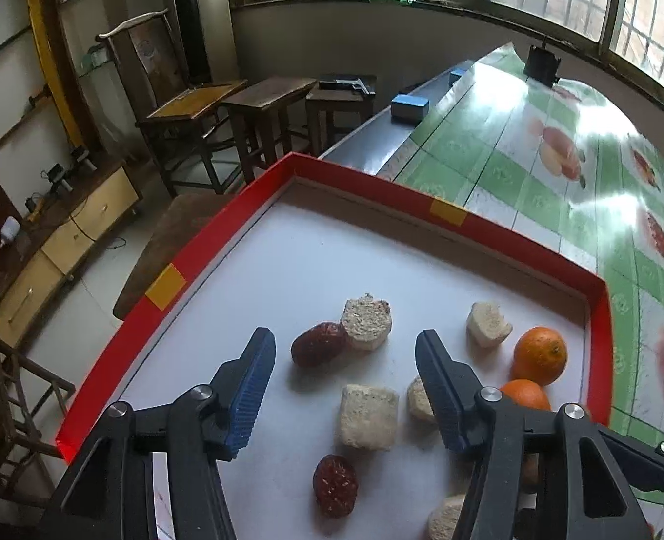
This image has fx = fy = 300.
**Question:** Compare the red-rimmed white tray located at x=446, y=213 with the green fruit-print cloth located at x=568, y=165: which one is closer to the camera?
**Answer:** Comparing the red-rimmed white tray located at x=446, y=213 with the green fruit-print cloth located at x=568, y=165, the nearer to the camera is the red-rimmed white tray.

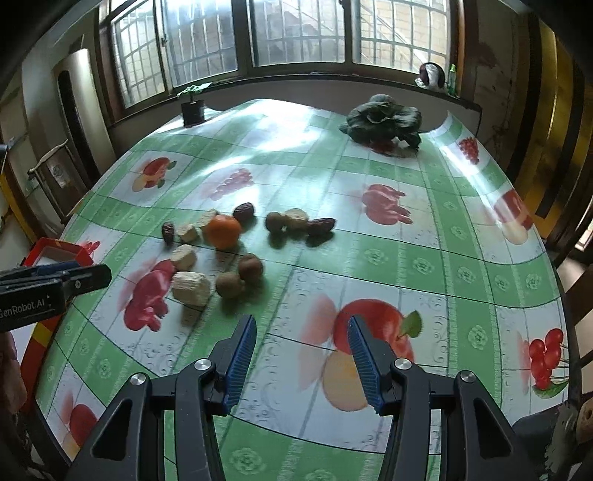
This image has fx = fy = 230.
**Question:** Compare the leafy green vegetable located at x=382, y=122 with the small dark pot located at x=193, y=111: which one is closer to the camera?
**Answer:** Comparing the leafy green vegetable located at x=382, y=122 with the small dark pot located at x=193, y=111, the nearer to the camera is the leafy green vegetable.

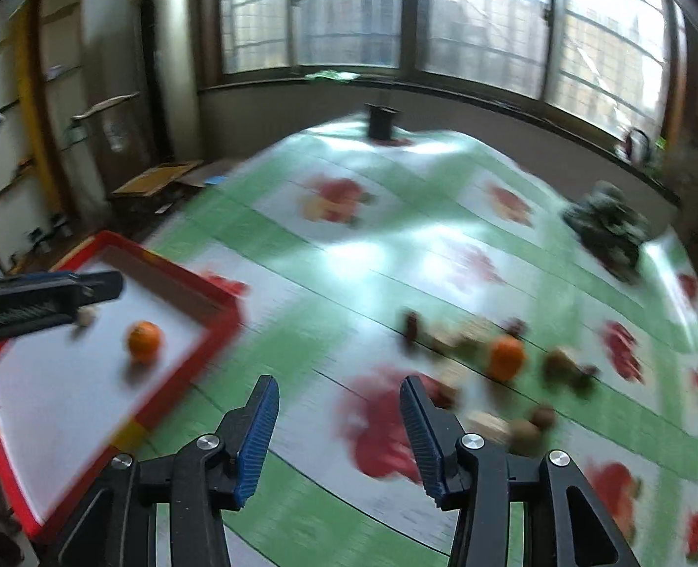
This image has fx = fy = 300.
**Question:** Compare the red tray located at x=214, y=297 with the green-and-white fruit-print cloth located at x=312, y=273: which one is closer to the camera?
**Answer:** Comparing the red tray located at x=214, y=297 with the green-and-white fruit-print cloth located at x=312, y=273, the nearer to the camera is the red tray.

